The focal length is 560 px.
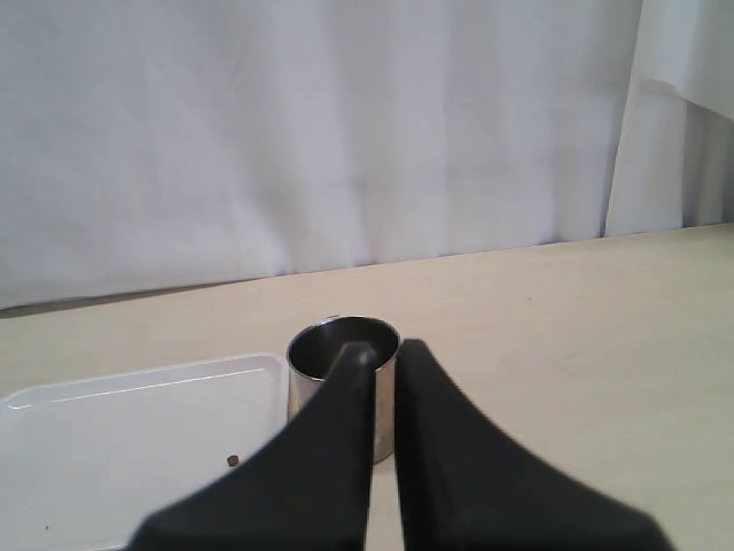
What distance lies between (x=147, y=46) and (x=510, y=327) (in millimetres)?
467

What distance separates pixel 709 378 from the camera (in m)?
0.460

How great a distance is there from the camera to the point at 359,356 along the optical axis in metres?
0.105

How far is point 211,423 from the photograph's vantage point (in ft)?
1.534

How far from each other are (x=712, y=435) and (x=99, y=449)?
1.505 ft

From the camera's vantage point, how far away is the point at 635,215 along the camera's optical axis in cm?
72.9

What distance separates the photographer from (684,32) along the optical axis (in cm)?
61.5

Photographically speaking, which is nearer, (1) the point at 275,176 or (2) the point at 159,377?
(2) the point at 159,377

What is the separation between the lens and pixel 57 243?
0.669 metres

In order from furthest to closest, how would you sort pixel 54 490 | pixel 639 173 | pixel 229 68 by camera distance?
1. pixel 639 173
2. pixel 229 68
3. pixel 54 490

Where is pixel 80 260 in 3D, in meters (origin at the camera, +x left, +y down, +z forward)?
(0.341, 0.008, 0.681)

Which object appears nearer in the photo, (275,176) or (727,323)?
(727,323)

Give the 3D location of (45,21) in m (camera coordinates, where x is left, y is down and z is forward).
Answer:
(0.319, -0.231, 0.568)

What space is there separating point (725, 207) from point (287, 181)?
566mm

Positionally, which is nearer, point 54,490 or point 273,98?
point 54,490

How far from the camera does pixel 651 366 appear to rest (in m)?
0.481

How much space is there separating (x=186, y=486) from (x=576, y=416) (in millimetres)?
292

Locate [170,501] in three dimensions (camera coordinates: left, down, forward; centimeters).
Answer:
(13.5, 17.2, 39.5)

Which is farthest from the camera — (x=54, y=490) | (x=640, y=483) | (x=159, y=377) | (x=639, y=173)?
(x=639, y=173)

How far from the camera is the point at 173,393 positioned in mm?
510

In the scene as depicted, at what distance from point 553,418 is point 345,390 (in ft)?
1.262

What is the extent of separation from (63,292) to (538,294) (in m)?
0.562

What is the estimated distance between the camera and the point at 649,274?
63.3cm
